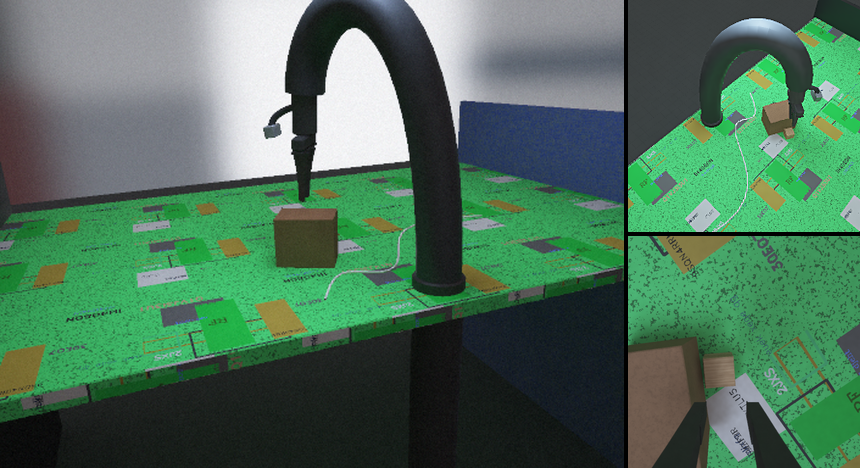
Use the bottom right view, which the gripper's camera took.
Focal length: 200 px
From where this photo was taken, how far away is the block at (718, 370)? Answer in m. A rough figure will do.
0.21 meters or so.
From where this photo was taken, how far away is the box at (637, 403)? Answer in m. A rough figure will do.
0.14 meters or so.
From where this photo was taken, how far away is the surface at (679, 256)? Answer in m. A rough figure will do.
0.22 meters or so.
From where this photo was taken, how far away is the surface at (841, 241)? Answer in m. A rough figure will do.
0.24 meters or so.
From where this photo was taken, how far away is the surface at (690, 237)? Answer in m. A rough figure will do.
0.21 meters or so.
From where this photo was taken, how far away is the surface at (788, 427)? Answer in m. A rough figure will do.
0.26 meters or so.
